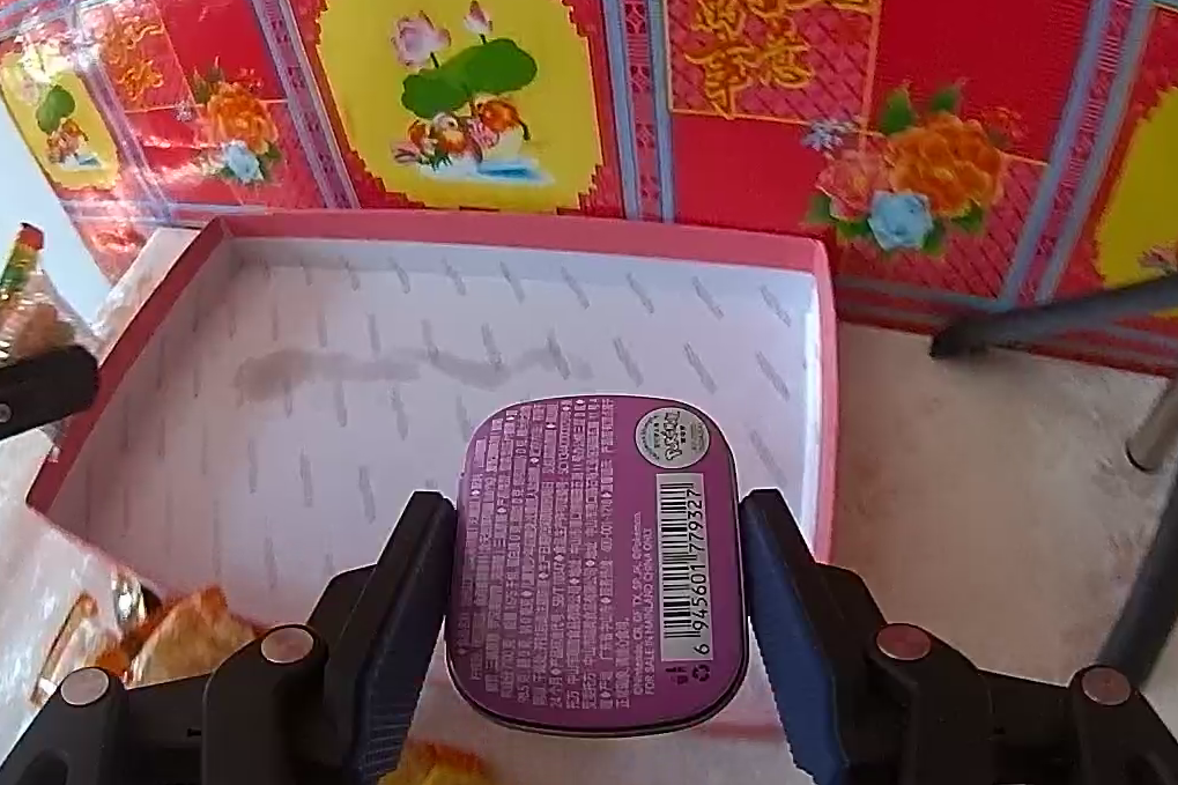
[request] The flat purple tin @ [600, 567] width (centimeters)?
[reply] approx. 4.4 centimeters
[request] What's the range from the camera to the flat purple tin @ [600, 567] (centimeters)?
[reply] approx. 10.3 centimeters
